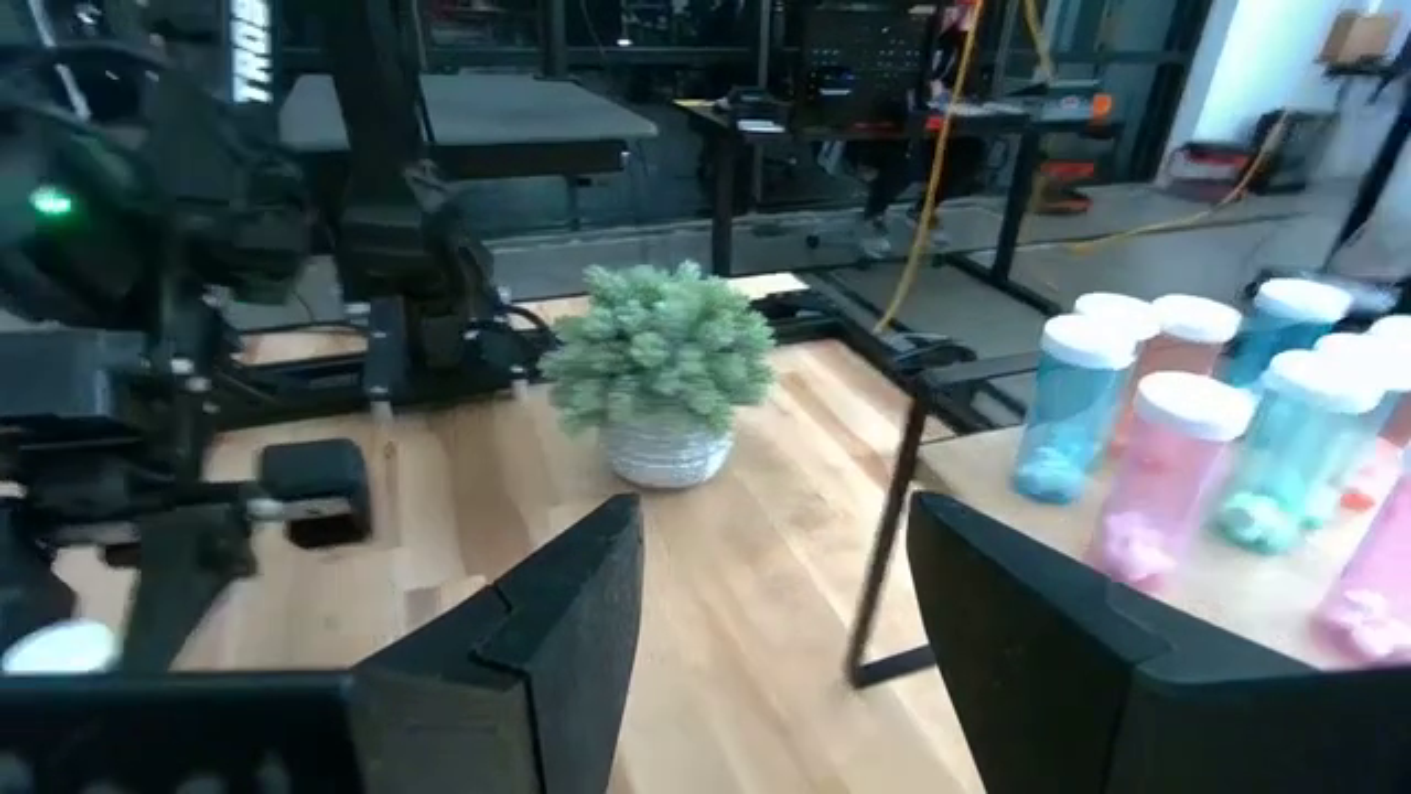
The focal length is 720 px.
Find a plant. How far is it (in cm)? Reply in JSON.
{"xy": [658, 360], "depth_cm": 41.9}
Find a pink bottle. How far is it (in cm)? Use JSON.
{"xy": [1193, 409], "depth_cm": 18.5}
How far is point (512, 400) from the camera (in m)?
0.591
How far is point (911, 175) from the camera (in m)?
2.637
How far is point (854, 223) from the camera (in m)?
3.634
